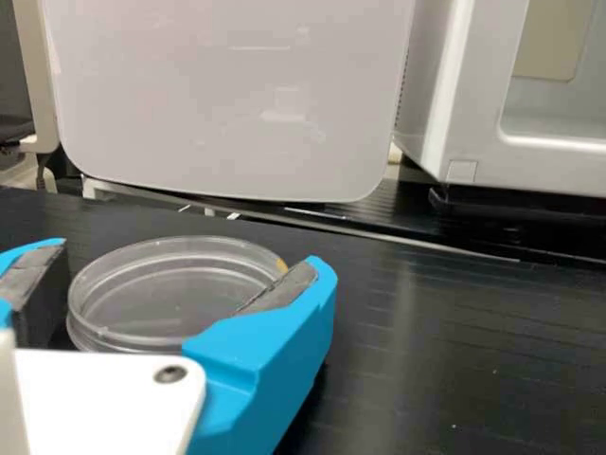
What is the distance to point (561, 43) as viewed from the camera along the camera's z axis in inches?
18.22

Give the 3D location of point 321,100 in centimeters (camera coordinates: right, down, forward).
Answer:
(1.4, -9.1, 31.1)

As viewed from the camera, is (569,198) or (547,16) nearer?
(569,198)

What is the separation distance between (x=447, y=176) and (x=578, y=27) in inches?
12.25

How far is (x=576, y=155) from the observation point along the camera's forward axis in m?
0.274

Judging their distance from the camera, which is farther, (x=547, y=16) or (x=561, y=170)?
(x=547, y=16)

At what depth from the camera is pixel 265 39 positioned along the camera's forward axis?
303 mm

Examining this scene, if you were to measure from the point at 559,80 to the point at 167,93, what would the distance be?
42.0 centimetres

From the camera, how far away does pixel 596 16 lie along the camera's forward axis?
0.446 m

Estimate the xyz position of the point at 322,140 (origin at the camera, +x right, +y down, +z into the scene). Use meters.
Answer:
(0.015, -0.065, 0.321)

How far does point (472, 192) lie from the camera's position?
0.976 ft

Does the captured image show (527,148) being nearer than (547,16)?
Yes

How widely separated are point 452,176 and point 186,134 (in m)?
0.204

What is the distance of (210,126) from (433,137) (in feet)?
0.548

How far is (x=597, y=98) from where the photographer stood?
0.472 metres

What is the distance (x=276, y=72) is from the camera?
0.310m

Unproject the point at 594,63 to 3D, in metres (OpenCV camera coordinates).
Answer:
(0.316, -0.177, 0.462)

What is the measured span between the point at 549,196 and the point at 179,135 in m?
0.275

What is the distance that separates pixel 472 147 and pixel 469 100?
3.0 cm

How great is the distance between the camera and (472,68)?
26.9 centimetres

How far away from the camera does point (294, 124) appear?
32.1 cm
